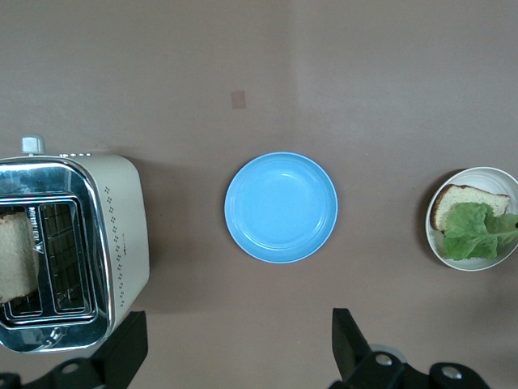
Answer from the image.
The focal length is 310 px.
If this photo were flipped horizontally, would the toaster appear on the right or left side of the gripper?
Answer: right
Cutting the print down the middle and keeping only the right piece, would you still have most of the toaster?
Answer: no
